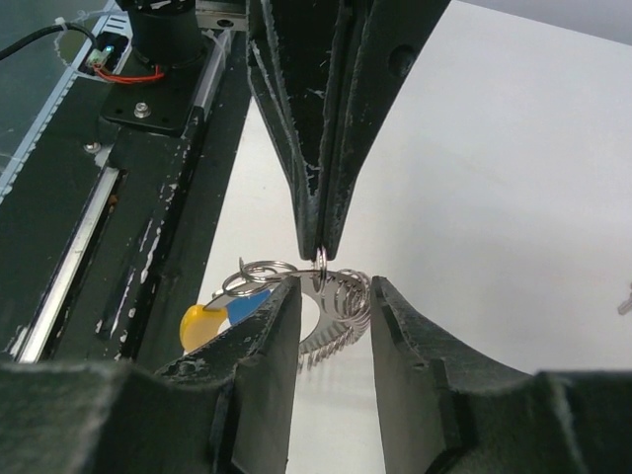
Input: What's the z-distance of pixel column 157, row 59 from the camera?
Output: about 405 mm
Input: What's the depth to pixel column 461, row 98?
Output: about 479 mm
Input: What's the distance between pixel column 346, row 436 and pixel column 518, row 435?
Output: about 283 mm
